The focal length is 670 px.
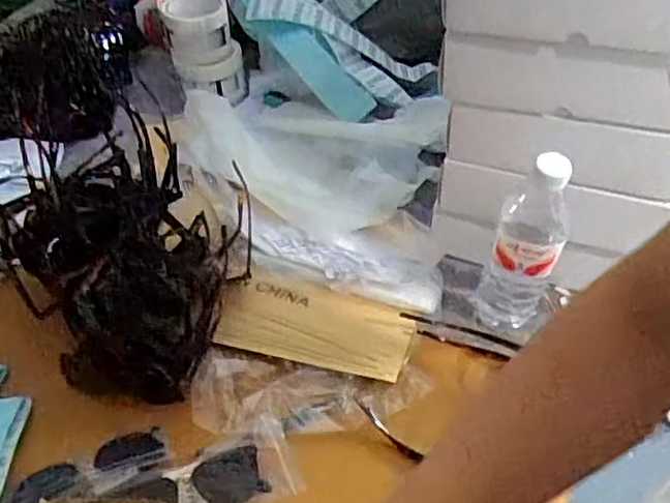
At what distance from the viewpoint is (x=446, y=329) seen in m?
0.68

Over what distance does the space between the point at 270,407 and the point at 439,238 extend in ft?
0.91

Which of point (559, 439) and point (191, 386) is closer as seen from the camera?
point (559, 439)

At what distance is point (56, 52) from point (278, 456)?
0.66m

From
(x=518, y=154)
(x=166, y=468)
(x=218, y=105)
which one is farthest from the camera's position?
(x=218, y=105)

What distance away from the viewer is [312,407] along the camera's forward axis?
25.35 inches

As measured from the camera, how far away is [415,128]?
2.871 feet

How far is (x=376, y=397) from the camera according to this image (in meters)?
0.65

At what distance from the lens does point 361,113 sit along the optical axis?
0.94m

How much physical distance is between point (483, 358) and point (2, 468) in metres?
0.47

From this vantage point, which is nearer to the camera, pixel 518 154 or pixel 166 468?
pixel 166 468

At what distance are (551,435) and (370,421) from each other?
0.27m

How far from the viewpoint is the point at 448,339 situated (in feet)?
2.25

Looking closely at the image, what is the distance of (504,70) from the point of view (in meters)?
0.62

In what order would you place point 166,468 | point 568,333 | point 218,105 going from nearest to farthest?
point 568,333 → point 166,468 → point 218,105

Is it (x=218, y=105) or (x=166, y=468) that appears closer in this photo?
(x=166, y=468)

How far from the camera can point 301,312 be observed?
0.71 metres

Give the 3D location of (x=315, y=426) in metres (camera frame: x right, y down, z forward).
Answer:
(-0.018, 0.164, 0.629)

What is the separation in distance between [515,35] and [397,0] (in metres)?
0.43

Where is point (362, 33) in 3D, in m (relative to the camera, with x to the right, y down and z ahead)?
(0.039, -0.309, 0.956)

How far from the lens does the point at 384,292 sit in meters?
0.72

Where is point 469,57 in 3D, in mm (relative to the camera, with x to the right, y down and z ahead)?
(123, -177, 615)

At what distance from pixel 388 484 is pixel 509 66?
0.39 metres
